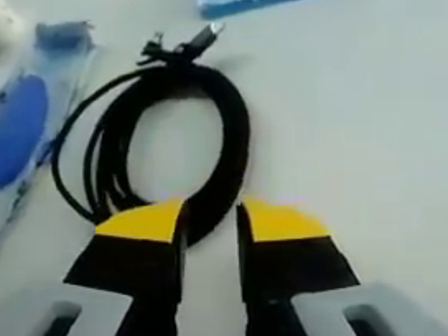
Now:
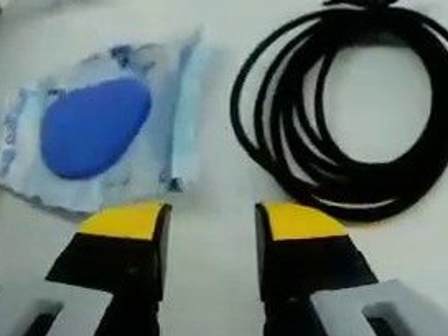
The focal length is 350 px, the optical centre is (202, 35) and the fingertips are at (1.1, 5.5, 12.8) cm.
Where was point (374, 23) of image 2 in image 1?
[181, 79]
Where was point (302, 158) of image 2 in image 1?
[116, 204]
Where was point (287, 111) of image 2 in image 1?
[107, 163]
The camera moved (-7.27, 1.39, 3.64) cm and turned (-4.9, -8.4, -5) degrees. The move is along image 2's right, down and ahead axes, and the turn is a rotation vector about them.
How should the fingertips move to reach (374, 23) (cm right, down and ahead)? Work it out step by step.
Match in image 1: (181, 79)
Lens distortion: too large to triangulate
Estimated depth ≈ 16.4 cm
Right of the camera ≈ 8.8 cm
Down from the camera ≈ -0.6 cm
From the fingertips = (right, down, depth) - fingertips = (8.8, -0.6, 16.4) - (1.1, 5.5, 12.8) = (7.7, -6.1, 3.6) cm
Between the fingers? no
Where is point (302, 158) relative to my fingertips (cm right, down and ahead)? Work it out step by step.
Match in image 1: (116, 204)
Lens distortion: too large to triangulate
Estimated depth ≈ 14.7 cm
Right of the camera ≈ 4.5 cm
Down from the camera ≈ 5.6 cm
From the fingertips = (right, down, depth) - fingertips = (4.5, 5.6, 14.7) - (1.1, 5.5, 12.8) = (3.4, 0.1, 1.9) cm
Between the fingers? no
